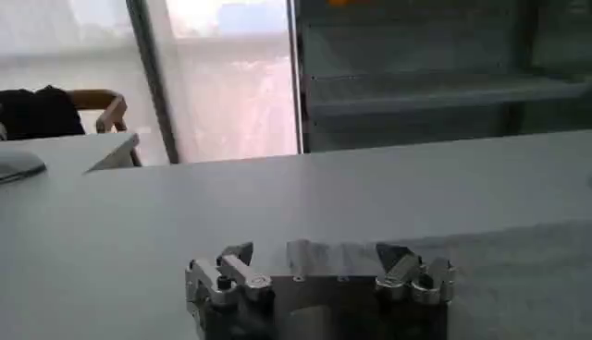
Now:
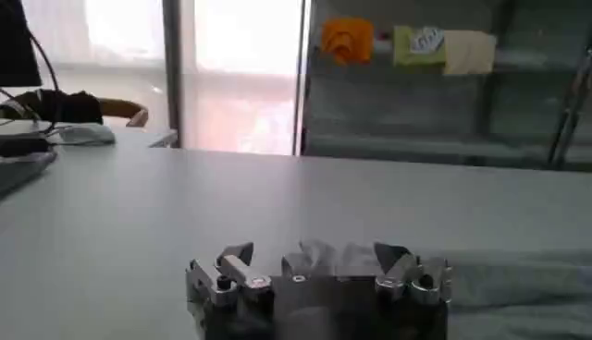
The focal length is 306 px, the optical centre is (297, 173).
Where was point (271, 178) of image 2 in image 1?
[249, 213]
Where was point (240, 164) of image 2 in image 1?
[207, 187]
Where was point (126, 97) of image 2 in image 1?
[103, 83]
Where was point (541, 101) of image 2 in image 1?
out of view
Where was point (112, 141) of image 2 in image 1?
[41, 169]
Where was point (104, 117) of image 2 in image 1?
[80, 112]
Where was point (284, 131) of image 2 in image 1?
[284, 98]
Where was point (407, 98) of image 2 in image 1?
[425, 38]
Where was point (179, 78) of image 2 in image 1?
[155, 53]
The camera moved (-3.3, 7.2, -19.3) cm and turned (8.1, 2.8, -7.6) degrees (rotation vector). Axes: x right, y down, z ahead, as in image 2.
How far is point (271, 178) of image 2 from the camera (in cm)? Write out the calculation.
In image 1: (249, 213)
Lens distortion: small
Corrected for the turn = (249, 213) rotated by (-8.1, -2.8, 7.6) degrees = (224, 251)
Disparity in y = 251 - 178 = 73 px
Pixels from centre = 251 - 173 = 78 px
Depth = (focal length * move down - pixels from centre * move ahead) / disparity = (306 * 7.2 - 78 * (-19.3)) / 73 = (2203.2 - (-1505.4)) / 73 = 3708.6 / 73 = 50.8 cm
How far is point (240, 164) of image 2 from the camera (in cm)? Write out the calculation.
In image 1: (207, 187)
Lens distortion: small
Corrected for the turn = (207, 187) rotated by (-8.1, -2.8, 7.6) degrees = (185, 218)
Disparity in x = 185 - 240 = -55 px
Pixels from centre = 185 - 297 = -112 px
Depth = (focal length * move right - pixels from centre * move ahead) / disparity = (306 * (-3.3) - (-112) * (-19.3)) / (-55) = (-1009.8 - 2161.6) / (-55) = -3171.4 / (-55) = 57.7 cm
